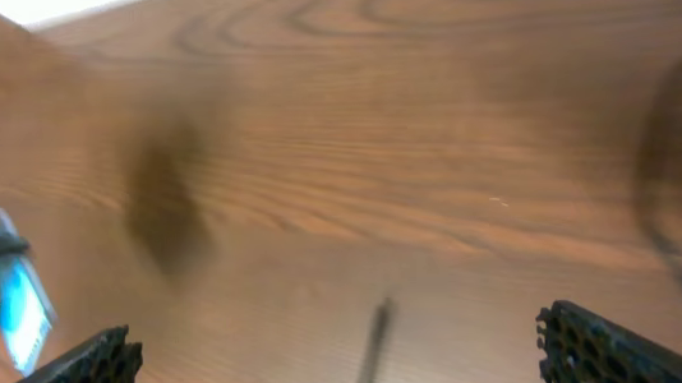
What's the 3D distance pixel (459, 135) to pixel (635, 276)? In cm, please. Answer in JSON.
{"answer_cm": 15.9}
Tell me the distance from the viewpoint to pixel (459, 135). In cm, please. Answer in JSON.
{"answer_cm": 35.5}
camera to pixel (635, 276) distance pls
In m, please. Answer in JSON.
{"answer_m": 0.275}
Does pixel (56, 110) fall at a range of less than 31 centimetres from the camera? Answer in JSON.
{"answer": false}
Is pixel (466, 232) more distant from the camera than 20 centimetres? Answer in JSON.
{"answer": true}
